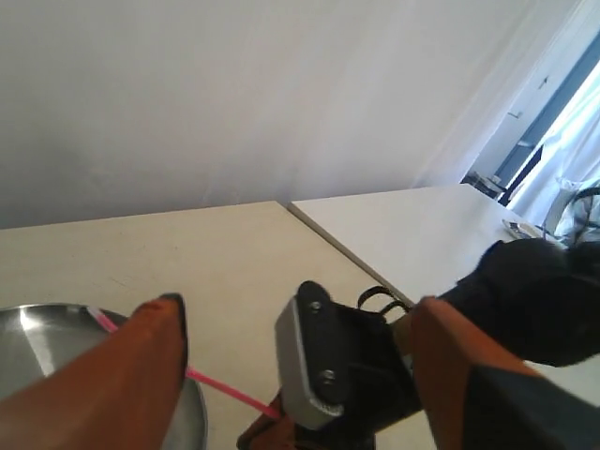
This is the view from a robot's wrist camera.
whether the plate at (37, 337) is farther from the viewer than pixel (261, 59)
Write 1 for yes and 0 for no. 0
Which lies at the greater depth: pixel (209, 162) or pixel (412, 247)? pixel (412, 247)
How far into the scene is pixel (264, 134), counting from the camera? 0.994 metres
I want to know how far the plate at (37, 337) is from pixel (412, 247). 0.831 metres
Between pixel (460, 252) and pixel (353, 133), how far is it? 0.421 metres
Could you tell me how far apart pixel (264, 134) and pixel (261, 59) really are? 0.174 metres
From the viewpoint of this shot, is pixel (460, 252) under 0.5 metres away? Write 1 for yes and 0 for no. 0
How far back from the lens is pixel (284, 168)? 1.108 metres
